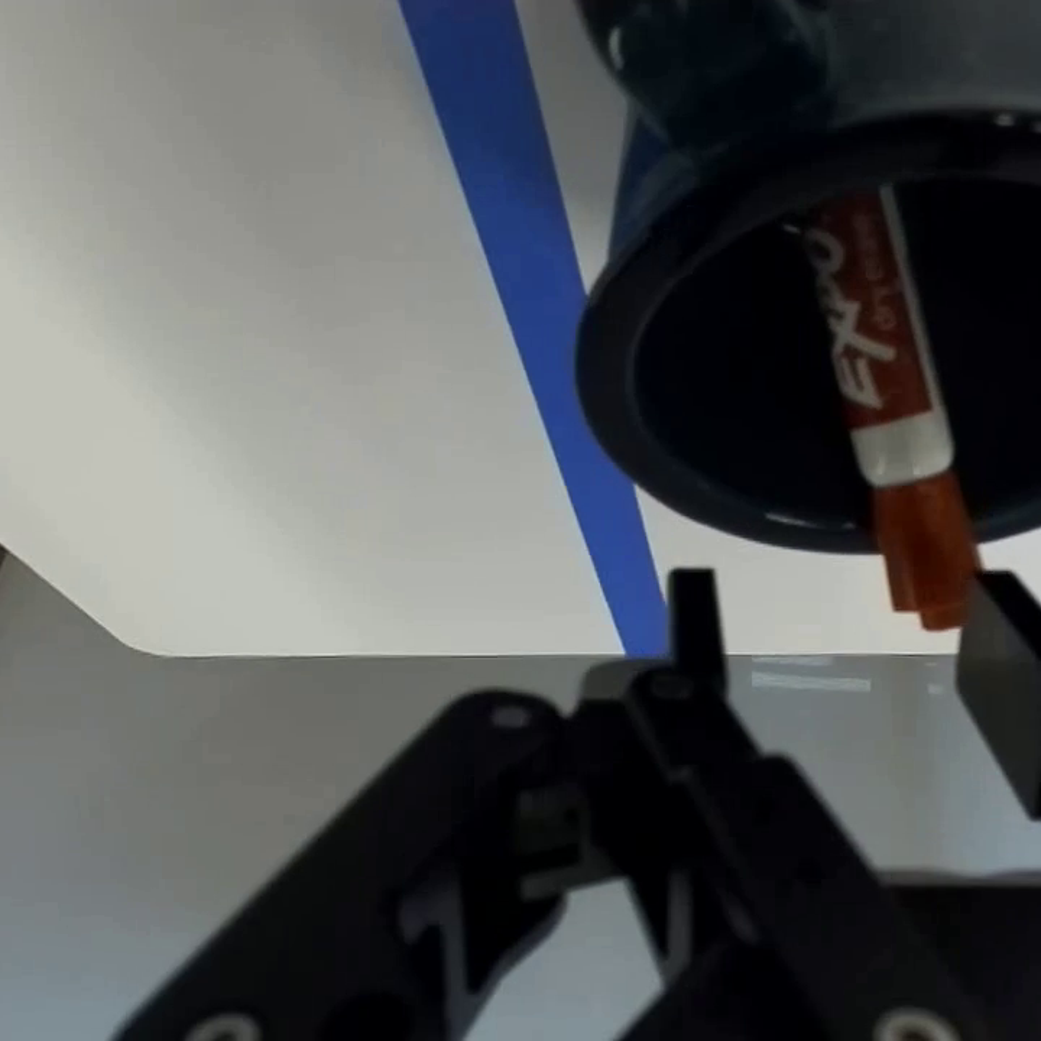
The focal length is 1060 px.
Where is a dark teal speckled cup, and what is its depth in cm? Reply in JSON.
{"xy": [970, 81], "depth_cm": 13.1}
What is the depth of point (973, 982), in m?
0.084
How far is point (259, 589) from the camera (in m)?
0.436
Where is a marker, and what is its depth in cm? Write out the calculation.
Location: (875, 327)
Endpoints: (848, 425), (943, 402)
Span in pixels = sqrt((943 - 848)^2 + (425 - 402)^2) = 98 px
Physical span ≈ 1.7 cm
Distance = focal length * physical span / span in pixels = 1060 * 1.7 / 98 = 18.4 cm
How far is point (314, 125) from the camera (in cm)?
24.3
